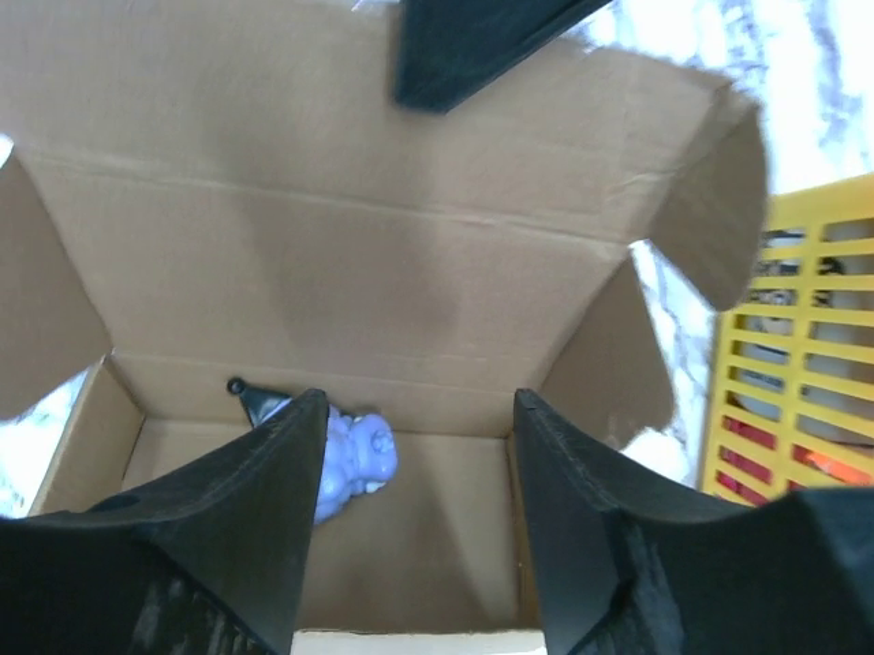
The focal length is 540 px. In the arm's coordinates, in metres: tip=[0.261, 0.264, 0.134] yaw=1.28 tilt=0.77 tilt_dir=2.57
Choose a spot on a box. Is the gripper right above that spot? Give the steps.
Box: at (226, 205)
Spot straight below the gripper: (379, 357)
Error right in the image ≈ -0.050 m
Error up in the image ≈ 0.055 m
Image right, in the arm's axes = (cos(yaw), sin(yaw)) = (cos(1.28), sin(1.28)) = (0.287, 0.958)
Image up, in the arm's axes = (-sin(yaw), cos(yaw)) = (-0.958, 0.287)
Move = error right × image right + error up × image up = -0.050 × (0.287, 0.958) + 0.055 × (-0.958, 0.287) = (-0.067, -0.032) m
New position = tip + move = (0.261, 0.264) + (-0.067, -0.032) = (0.194, 0.232) m
Distance to move = √((-0.067)² + (-0.032)²) = 0.074 m
Lined up (within 0.02 m)? 0.074 ≥ 0.02, so no
